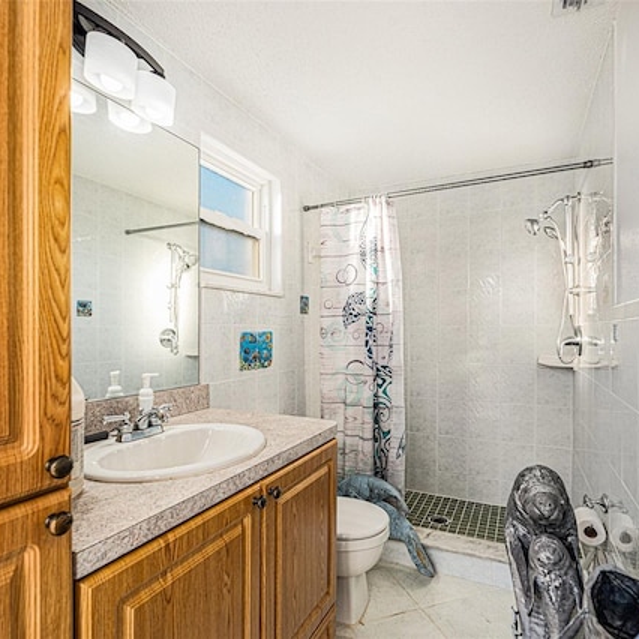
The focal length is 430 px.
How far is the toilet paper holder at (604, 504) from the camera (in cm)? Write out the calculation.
Endpoints: (583, 495), (627, 512)
True span ~ 15.7 cm
Span in pixels = sqrt((627 - 583)**2 + (512 - 495)**2) = 47 px
Depth = focal length * true span / span in pixels = 430 * 15.7 / 47 = 143.6 cm
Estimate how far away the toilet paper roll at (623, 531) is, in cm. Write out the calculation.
Endpoints: (622, 511), (622, 552)
True span ~ 11.1 cm
Span in pixels = 552 - 511 = 41 px
Depth = focal length * true span / span in pixels = 430 * 11.1 / 41 = 116.4 cm
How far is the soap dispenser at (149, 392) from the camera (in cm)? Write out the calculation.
Endpoints: (149, 372), (144, 413)
True span ~ 13.6 cm
Span in pixels = sqrt((149 - 144)**2 + (413 - 372)**2) = 41 px
Depth = focal length * true span / span in pixels = 430 * 13.6 / 41 = 142.6 cm
